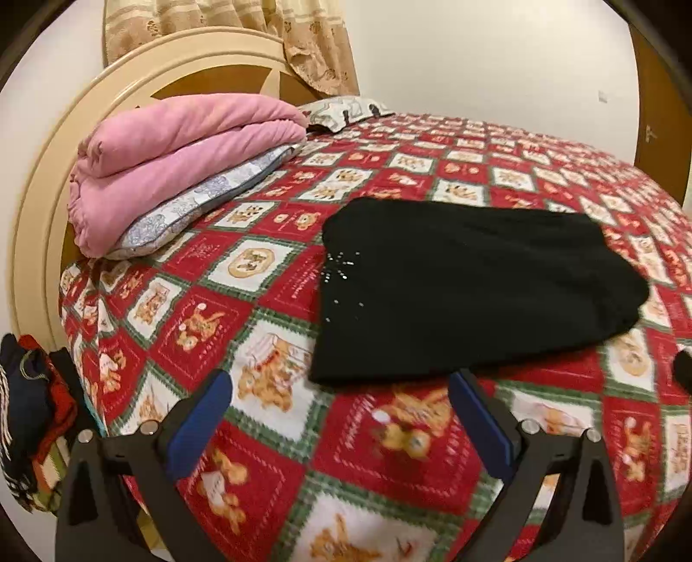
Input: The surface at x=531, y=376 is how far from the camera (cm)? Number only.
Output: 13.4
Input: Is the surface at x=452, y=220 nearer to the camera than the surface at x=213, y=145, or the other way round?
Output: surface at x=452, y=220
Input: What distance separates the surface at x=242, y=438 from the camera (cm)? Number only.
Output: 14.8
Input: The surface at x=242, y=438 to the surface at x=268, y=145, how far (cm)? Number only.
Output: 53.6
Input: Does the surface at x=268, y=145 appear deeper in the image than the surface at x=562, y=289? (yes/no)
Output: yes
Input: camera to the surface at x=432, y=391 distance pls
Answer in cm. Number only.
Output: 14.7
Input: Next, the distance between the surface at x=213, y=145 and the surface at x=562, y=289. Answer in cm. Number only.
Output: 51.8
